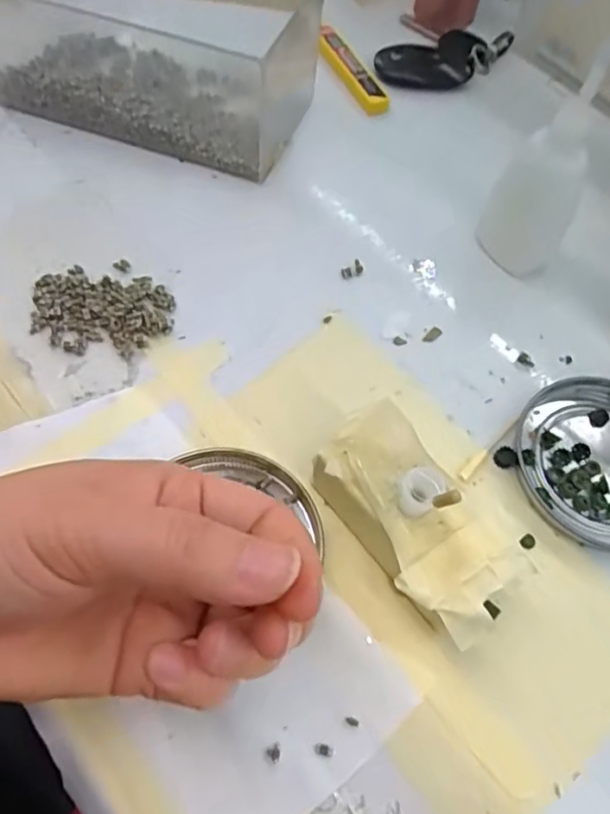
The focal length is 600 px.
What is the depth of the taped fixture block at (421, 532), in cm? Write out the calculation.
Edges: (326, 448), (501, 612)
True size ~ 9.0 cm
Size in the image = sqrt((501 - 326)**2 + (612 - 448)**2) = 240 px
Depth = focal length * true size / size in the image = 600 * 9.0 / 240 = 22.5 cm
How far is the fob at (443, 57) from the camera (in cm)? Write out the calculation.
Edges: (377, 75), (513, 39)
True size ~ 9.4 cm
Size in the image = sqrt((513 - 377)**2 + (75 - 39)**2) = 141 px
Depth = focal length * true size / size in the image = 600 * 9.4 / 141 = 40.0 cm
